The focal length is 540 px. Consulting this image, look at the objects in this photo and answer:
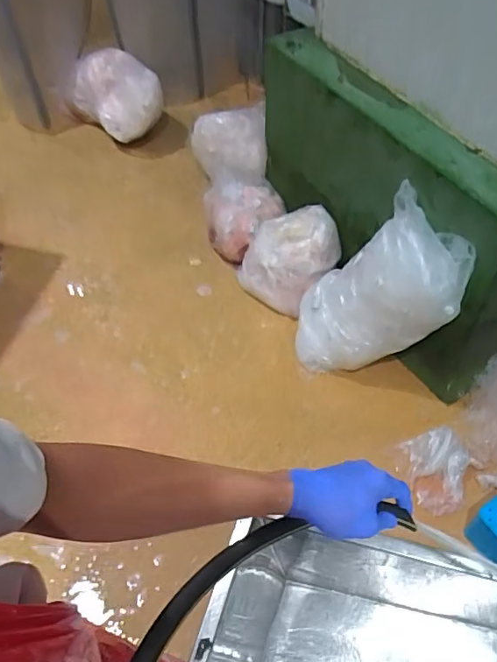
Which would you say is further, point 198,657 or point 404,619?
point 404,619

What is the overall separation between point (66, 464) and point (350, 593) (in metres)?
1.071

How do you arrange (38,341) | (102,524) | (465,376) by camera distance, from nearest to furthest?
(102,524)
(465,376)
(38,341)

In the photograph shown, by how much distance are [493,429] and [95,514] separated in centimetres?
151.5

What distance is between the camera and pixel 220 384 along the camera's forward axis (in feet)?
6.229

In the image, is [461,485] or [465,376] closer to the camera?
[461,485]

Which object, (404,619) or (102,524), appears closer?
(102,524)

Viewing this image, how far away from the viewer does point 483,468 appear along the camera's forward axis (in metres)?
1.567

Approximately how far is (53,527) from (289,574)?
1.021 metres

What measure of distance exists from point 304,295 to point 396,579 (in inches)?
40.21

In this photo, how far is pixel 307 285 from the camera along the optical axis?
194.7 centimetres

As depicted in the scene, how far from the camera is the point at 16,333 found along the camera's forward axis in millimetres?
2051

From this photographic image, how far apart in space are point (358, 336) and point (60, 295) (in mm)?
1142

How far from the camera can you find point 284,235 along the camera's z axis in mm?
2045

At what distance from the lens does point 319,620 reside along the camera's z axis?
4.086ft

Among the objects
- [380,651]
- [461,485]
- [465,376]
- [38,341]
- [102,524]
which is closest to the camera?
[102,524]

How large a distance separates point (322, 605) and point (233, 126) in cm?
188.4

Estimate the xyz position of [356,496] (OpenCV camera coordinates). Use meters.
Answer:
(0.110, 0.171, 0.515)

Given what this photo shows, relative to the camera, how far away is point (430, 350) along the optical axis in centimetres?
179.9

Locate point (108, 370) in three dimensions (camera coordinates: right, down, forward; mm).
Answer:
(-463, 169, 1951)

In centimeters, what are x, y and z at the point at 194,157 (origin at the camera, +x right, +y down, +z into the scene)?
(-20.2, -69.8, 262.0)

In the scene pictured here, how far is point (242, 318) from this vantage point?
2.129 m

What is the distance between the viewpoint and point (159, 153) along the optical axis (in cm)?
272.0
